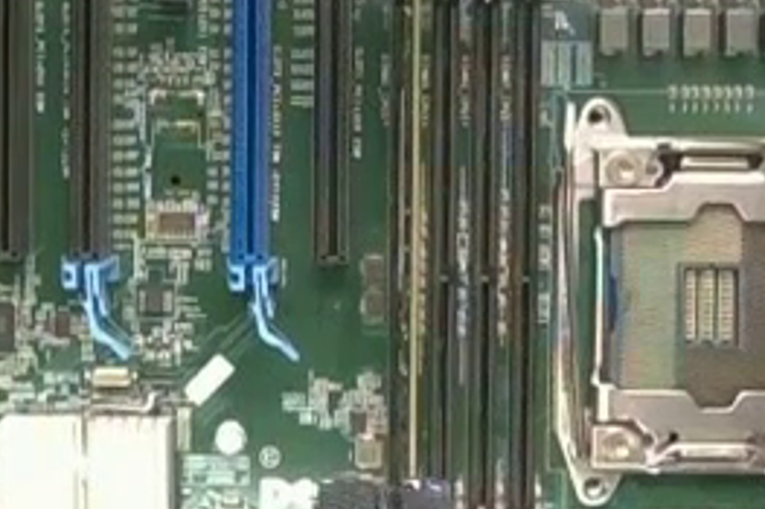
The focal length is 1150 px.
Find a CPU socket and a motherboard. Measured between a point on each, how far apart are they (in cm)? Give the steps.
CPU socket: at (705, 321), depth ≈ 28.8 cm
Motherboard: at (434, 74), depth ≈ 28.9 cm
Offset across the image ≈ 9.2 cm
Depth offset = 28.9 - 28.8 = 0.1 cm
Distance = sqrt(offset across the image^2 + depth offset^2) = sqrt(9.2^2 + 0.1^2) = 9.2 cm
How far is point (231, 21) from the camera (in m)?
0.29
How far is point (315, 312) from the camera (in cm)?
29.3
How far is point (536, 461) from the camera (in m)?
0.29
